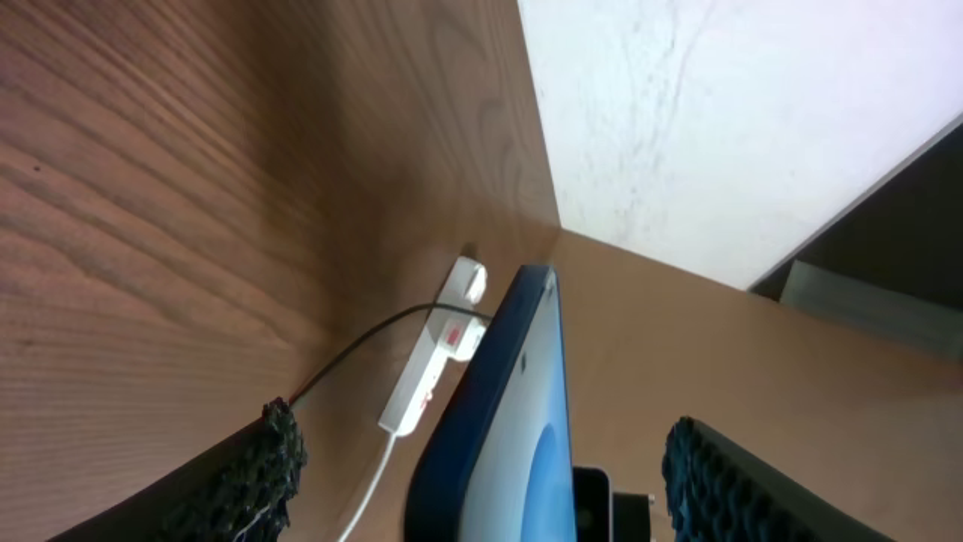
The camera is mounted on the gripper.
(1) How far should the hand move laterally to line up with the white adapter block at (449, 337)?
Options: right: 3.8 cm | left: 3.8 cm
Solution: left: 3.8 cm
(2) remaining end effector advance to the white adapter block at (449, 337)?
Options: 7.7 cm | 21.7 cm | 13.0 cm | 36.4 cm
Solution: 36.4 cm
